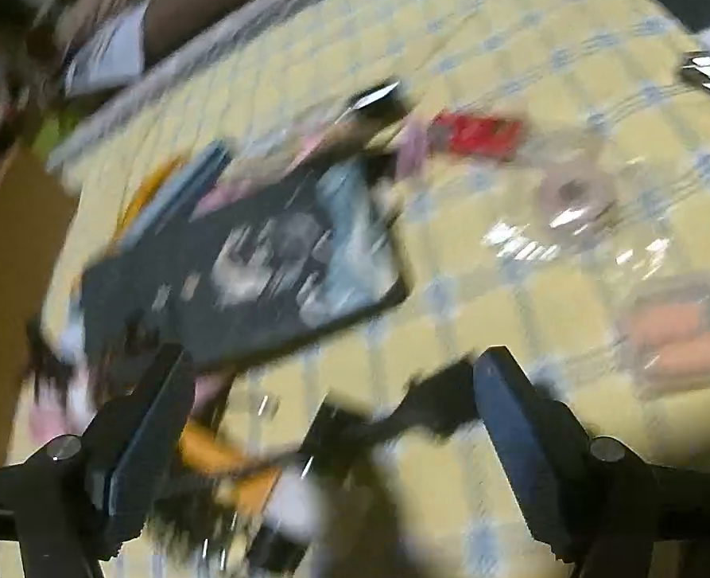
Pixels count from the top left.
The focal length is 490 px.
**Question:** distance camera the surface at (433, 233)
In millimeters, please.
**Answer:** That's 200 millimeters.

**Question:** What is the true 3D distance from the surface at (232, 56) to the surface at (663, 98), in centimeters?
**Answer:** About 38.3 centimeters.

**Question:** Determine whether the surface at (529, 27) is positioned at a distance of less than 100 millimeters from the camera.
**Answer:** No

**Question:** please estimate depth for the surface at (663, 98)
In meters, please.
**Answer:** Looks like 0.164 meters.

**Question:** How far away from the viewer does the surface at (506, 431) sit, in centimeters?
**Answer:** Its depth is about 9.5 centimeters.

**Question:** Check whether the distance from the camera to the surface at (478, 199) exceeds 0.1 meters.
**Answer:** Yes

